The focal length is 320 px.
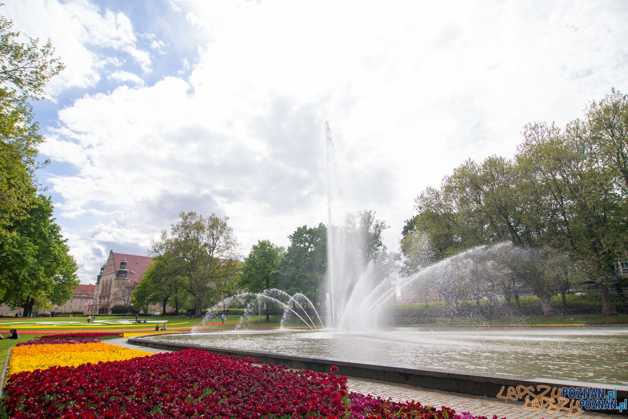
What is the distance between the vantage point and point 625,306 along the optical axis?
30.1 meters

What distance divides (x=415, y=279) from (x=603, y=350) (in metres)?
25.8

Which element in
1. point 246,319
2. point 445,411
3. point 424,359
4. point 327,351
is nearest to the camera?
point 445,411

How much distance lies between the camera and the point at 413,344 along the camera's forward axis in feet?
47.9

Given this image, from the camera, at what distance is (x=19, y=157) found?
17406mm

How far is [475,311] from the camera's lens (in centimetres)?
3897

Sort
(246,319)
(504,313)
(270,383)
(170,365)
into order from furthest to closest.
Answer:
(246,319)
(504,313)
(170,365)
(270,383)

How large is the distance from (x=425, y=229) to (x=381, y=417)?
42725 millimetres

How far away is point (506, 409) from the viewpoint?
552 centimetres

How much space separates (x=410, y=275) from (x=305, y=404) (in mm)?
37710

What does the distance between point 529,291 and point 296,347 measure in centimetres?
3552

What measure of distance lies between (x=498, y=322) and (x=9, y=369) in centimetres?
3369

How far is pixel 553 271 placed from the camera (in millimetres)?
29703

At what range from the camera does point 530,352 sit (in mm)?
11336

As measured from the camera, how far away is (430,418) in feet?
14.6

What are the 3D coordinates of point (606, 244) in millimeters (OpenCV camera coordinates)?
(25357, 3065, 28062)

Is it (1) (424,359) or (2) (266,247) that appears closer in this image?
(1) (424,359)

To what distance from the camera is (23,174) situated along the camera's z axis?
62.7 ft

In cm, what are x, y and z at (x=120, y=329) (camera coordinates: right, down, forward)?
(-2038, 1260, 3409)

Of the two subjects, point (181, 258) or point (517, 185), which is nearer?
point (517, 185)

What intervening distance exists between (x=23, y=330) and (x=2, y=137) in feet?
72.2

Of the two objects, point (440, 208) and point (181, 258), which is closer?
point (440, 208)

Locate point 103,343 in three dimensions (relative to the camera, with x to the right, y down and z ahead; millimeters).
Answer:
(-10576, 6757, 16281)
